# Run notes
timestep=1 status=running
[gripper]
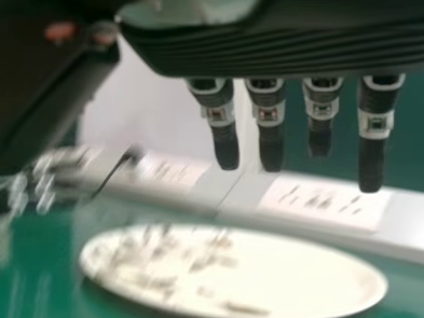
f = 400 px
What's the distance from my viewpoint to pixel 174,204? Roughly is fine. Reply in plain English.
Its depth is about 30 inches.

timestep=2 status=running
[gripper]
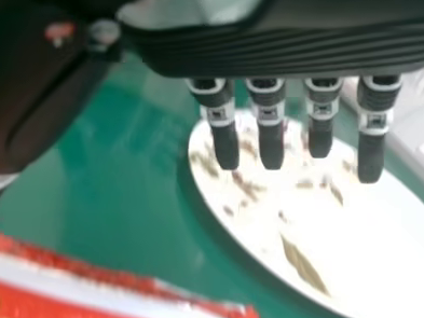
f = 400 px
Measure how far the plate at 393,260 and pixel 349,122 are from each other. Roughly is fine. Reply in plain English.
I'd say 13 inches.

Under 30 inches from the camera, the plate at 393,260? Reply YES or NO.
YES

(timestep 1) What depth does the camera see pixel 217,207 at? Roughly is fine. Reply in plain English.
Close to 29 inches.

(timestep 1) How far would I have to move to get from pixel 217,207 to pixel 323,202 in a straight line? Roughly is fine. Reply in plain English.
It's about 8 inches.

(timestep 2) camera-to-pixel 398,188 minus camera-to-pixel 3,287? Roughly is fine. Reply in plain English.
Roughly 12 inches farther from the camera.

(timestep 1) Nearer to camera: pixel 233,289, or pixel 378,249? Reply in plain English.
I'd say pixel 233,289.

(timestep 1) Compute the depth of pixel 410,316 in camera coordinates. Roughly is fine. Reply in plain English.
About 12 inches.

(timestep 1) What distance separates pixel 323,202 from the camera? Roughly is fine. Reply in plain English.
Maybe 25 inches.

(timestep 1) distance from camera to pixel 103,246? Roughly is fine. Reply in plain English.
The camera is 16 inches from pixel 103,246.

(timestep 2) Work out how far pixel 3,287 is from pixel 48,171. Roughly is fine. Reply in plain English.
Straight line: 6 inches.

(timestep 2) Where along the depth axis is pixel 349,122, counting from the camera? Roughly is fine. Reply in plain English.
That's 24 inches.

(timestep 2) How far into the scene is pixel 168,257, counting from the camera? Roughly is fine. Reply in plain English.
That's 9 inches.

